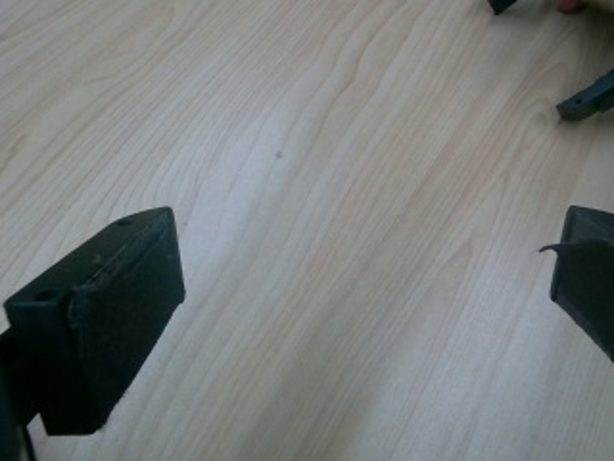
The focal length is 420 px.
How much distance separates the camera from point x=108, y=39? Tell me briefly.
Close to 26.5 centimetres.
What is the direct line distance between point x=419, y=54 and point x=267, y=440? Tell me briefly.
23.9 centimetres
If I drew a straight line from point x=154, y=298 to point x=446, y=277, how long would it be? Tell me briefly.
About 15.8 centimetres, straight-line.
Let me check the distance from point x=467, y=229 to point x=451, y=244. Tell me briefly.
1.3 centimetres
